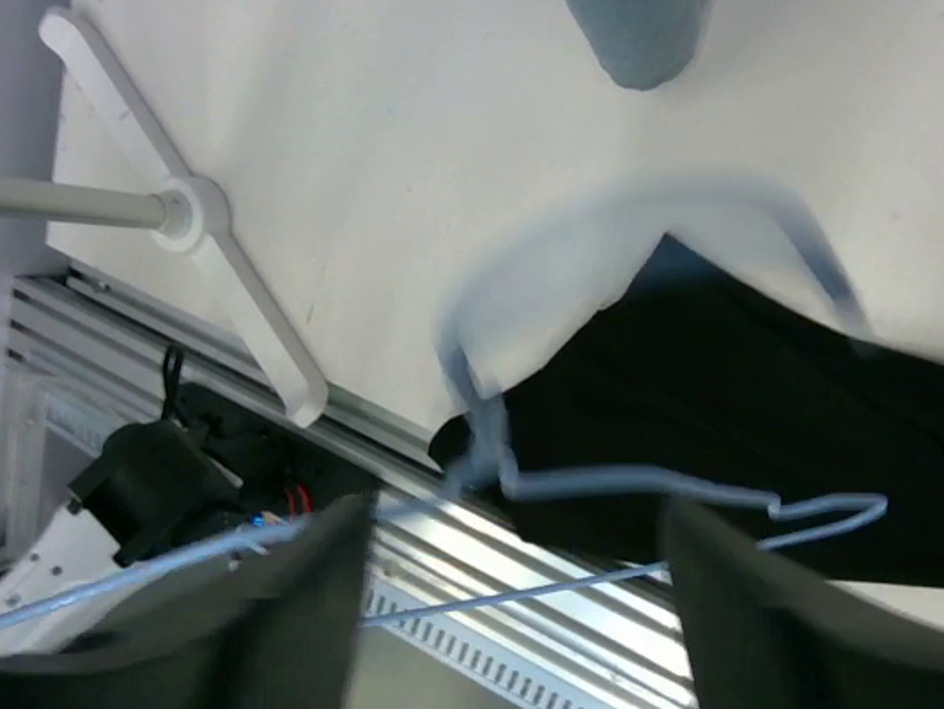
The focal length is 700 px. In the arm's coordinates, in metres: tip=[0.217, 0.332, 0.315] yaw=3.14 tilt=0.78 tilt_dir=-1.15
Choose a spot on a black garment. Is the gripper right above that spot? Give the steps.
Black garment: at (698, 378)
Where the gripper would land: (705, 376)
Offset right in the image ~ -0.004 m
Offset up in the image ~ -0.002 m
Image right, in the arm's axes = (cos(yaw), sin(yaw)) = (cos(3.14), sin(3.14)) = (-1.000, 0.002)
Image up, in the arm's axes = (-sin(yaw), cos(yaw)) = (-0.002, -1.000)
Move = offset right * image right + offset up * image up = -0.004 * (-1.000, 0.002) + (-0.002) * (-0.002, -1.000) = (0.004, 0.002) m
Target = tip + move = (0.217, 0.332) + (0.004, 0.002) = (0.221, 0.334) m
Distance to move = sqrt(0.004**2 + 0.002**2) = 0.004 m
Lined up (within 0.02 m)? 0.004 < 0.02, so yes
